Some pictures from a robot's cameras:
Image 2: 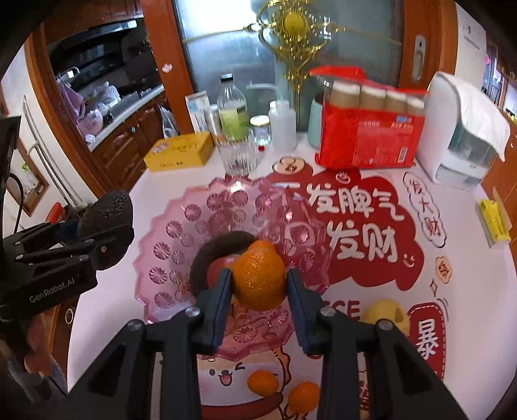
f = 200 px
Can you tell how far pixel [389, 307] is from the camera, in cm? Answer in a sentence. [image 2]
The range from the camera to pixel [389, 307] is 19.0 centimetres.
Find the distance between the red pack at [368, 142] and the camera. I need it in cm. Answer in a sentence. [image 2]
The distance between the lens and the red pack at [368, 142] is 35.0 centimetres.
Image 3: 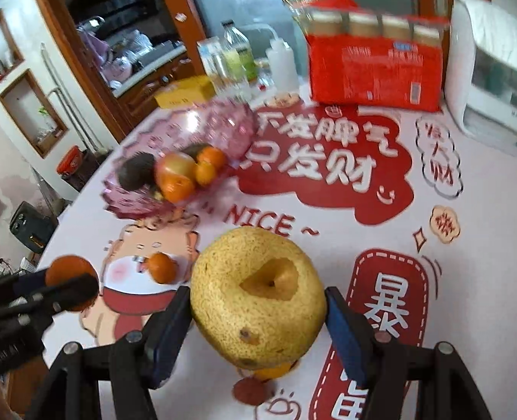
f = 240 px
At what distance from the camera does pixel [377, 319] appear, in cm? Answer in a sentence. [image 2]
In camera coordinates, pixel [377, 319] has a depth of 18.9 centimetres.
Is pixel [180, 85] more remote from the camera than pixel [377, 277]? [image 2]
Yep
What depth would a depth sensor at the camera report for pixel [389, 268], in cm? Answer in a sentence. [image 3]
In camera coordinates, pixel [389, 268] has a depth of 22.3 centimetres.
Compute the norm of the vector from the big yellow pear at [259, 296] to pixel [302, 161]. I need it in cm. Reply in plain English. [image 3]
Straight-line distance, the big yellow pear at [259, 296] to pixel [302, 161]: 29.0 centimetres.
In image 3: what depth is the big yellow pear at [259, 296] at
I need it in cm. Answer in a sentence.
The camera is separated from the big yellow pear at [259, 296] by 9.0 centimetres.
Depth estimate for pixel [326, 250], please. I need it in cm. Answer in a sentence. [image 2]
The estimated depth of pixel [326, 250] from the camera is 23.4 centimetres.
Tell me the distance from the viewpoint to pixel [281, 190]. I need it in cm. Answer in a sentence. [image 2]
Pixel [281, 190] has a depth from the camera of 30.5 centimetres.
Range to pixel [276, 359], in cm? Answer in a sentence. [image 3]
The camera sees pixel [276, 359] at a depth of 8.1 centimetres.
